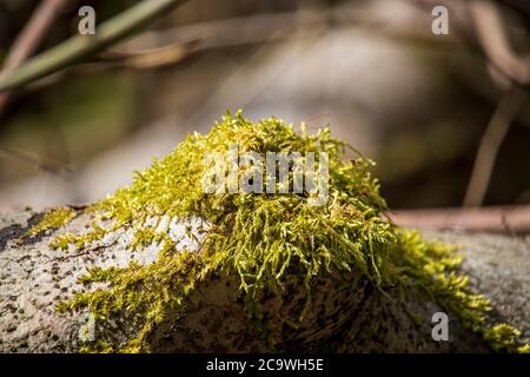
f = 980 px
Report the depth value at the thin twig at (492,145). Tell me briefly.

Roughly 17.6 in.

